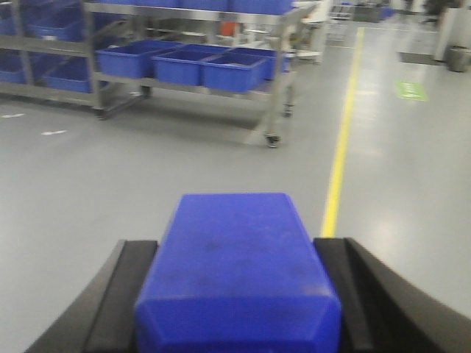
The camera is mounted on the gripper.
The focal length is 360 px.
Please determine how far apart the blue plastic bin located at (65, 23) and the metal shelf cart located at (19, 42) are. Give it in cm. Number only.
41.5
